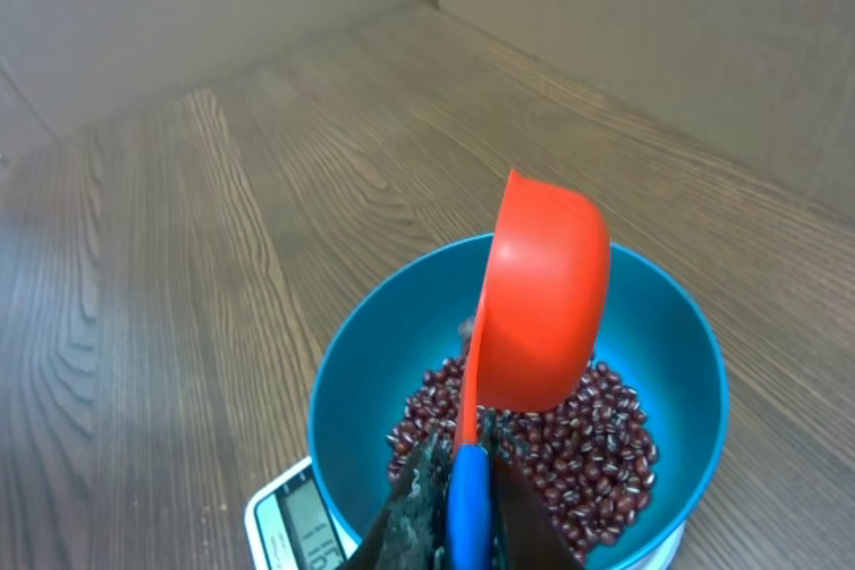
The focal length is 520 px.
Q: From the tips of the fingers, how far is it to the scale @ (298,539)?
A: It's 21.8 cm.
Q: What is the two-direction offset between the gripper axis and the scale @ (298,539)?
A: It's 9.4 cm left and 16.0 cm down in the gripper's frame.
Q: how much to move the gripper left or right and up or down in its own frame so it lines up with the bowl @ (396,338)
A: In the tool frame, pointing the fingers straight at the bowl @ (396,338) calls for a shift of 4.4 cm left and 6.8 cm down.
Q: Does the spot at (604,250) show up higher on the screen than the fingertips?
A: Yes.
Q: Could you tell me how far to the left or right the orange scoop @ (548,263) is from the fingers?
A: That's 1.6 cm right.
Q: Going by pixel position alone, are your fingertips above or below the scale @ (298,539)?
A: The fingertips appear above the scale @ (298,539) in the image.
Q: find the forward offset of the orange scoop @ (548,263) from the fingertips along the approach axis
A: Looks like 3.5 cm.
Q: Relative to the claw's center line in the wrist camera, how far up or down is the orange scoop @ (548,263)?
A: That's 2.7 cm up, gripper frame.
